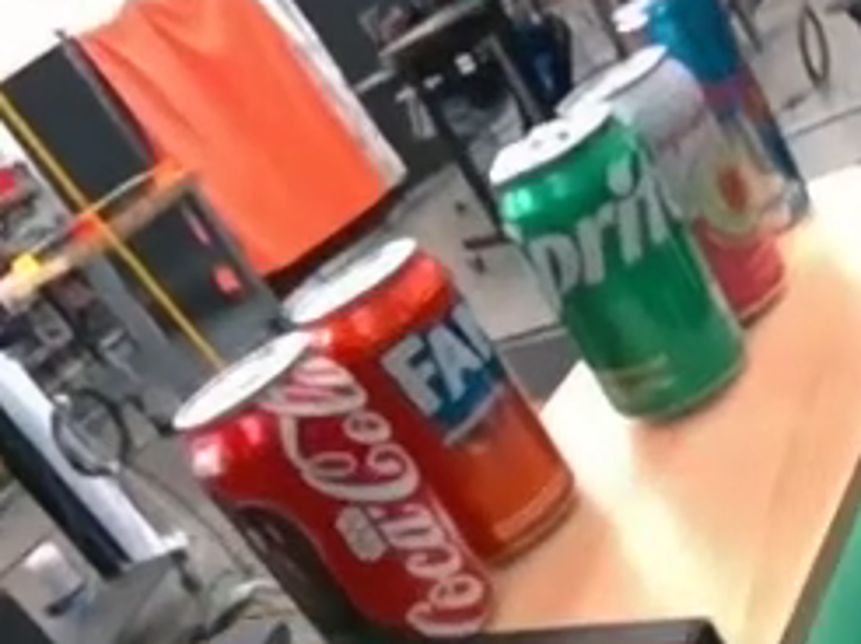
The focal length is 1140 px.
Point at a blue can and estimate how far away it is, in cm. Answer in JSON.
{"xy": [691, 26], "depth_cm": 54.8}
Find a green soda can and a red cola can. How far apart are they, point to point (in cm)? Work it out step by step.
Green soda can: pixel (610, 253), depth ~ 43.8 cm
Red cola can: pixel (302, 463), depth ~ 36.7 cm
Difference in the image plane ~ 13.2 cm
Depth difference = 43.8 - 36.7 = 7.1 cm
Straight-line distance = sqrt(difference in the image plane**2 + depth difference**2) = sqrt(13.2**2 + 7.1**2) = 15.0 cm
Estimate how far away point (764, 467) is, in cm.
41.2
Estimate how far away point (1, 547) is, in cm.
400.6
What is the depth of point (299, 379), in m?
0.371
